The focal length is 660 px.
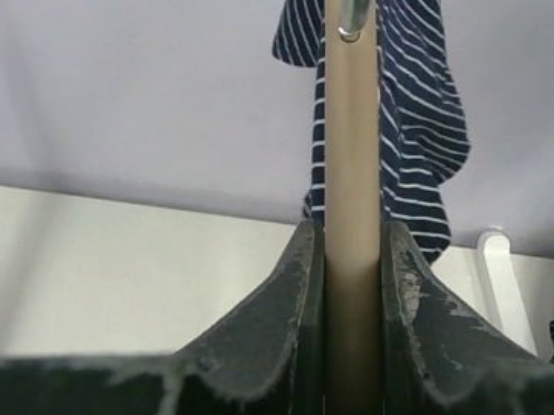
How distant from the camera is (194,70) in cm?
51.3

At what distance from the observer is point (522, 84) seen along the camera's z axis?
48.7 centimetres

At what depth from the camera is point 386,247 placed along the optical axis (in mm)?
124

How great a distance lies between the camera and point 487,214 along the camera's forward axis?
0.642m

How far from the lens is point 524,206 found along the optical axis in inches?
24.69

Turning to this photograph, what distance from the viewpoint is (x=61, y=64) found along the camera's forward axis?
523 mm

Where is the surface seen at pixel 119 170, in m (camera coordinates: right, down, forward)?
(-0.143, -0.036, 0.634)

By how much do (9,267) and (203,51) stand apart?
0.892ft

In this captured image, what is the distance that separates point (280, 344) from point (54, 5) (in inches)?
17.55

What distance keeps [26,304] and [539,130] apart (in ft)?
1.507

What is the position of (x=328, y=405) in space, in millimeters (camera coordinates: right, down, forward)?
(9, 33, 112)

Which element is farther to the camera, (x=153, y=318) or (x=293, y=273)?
(x=153, y=318)

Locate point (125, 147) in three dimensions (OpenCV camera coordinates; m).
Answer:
(-0.131, -0.054, 0.602)

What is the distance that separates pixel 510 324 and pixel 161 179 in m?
0.356

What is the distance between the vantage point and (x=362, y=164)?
11.7 centimetres

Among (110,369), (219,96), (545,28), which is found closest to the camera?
(110,369)

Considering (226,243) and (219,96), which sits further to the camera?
(226,243)

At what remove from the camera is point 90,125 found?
0.582 m

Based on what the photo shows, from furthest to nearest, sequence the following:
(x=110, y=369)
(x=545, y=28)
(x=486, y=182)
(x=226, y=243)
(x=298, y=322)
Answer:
(x=226, y=243), (x=486, y=182), (x=545, y=28), (x=298, y=322), (x=110, y=369)

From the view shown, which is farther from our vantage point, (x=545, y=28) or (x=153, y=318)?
(x=153, y=318)

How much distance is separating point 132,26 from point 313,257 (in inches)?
15.86

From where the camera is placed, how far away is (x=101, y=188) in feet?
2.163
